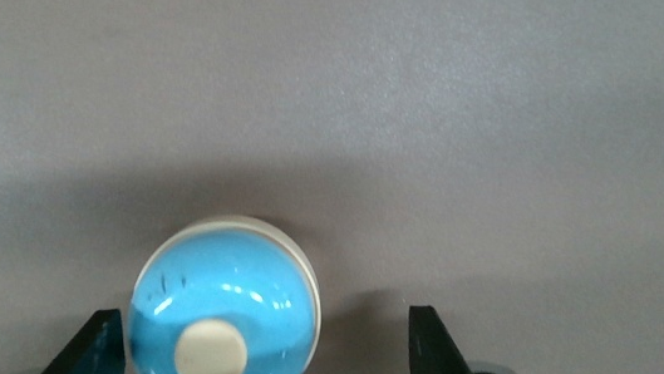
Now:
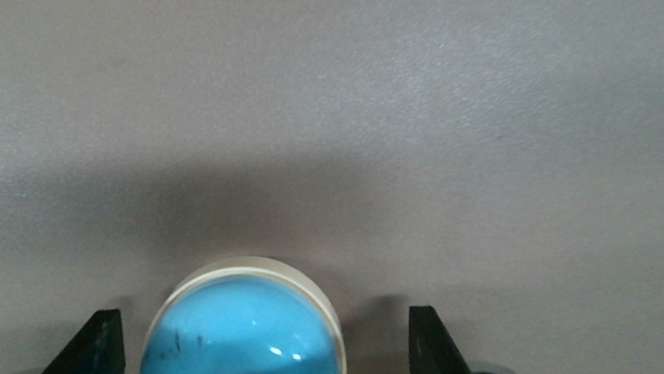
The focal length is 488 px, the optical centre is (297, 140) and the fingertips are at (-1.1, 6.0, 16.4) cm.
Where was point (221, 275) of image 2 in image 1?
[206, 229]
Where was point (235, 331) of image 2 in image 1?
[217, 275]
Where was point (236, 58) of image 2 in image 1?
[224, 30]
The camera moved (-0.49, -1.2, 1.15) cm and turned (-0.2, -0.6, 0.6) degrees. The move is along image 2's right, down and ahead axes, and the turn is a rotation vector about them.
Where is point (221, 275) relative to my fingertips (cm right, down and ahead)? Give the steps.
In image 1: (206, 229)
Lens distortion: small
Without the rotation = (206, 229) rotated by (0.2, 0.6, -0.6) degrees = (212, 228)
Shift in y = 228 - 275 = -47 px
Pixels from centre = 228 - 140 = 88 px
Depth = (focal length * move down - pixels from centre * move ahead) / shift = (488 * (-1.2) - 88 * 1.15) / (-47) = (-585.6 - 101.2) / (-47) = -686.8 / (-47) = 14.6 cm
Right of the camera = (x - centre x) * depth / focal length = (221 - 297) * 14.6 / 488 = -2.3 cm
Down from the camera = (y - centre y) * depth / focal length = (275 - 140) * 14.6 / 488 = 4.0 cm
Offset = (right, down, depth) - fingertips = (-2.3, 4.0, 14.6) - (-1.1, 6.0, 16.4) = (-1.2, -2.0, -1.8) cm
Between the fingers? no
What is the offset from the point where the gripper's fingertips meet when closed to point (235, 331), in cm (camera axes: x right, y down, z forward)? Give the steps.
In image 1: (217, 275)
Lens distortion: small
Without the rotation = (217, 275) rotated by (0.2, 0.6, -0.6) degrees = (224, 274)
Shift in y = 274 - 331 = -57 px
Pixels from centre = 274 - 140 = 134 px
Depth = (focal length * move down - pixels from centre * move ahead) / shift = (488 * (-1.2) - 134 * 1.15) / (-57) = (-585.6 - 154.1) / (-57) = -739.7 / (-57) = 13.0 cm
Right of the camera = (x - centre x) * depth / focal length = (235 - 297) * 13.0 / 488 = -1.7 cm
Down from the camera = (y - centre y) * depth / focal length = (331 - 140) * 13.0 / 488 = 5.1 cm
Offset = (right, down, depth) - fingertips = (-1.7, 5.1, 13.0) - (-1.1, 6.0, 16.4) = (-0.6, -0.9, -3.4) cm
Between the fingers? maybe
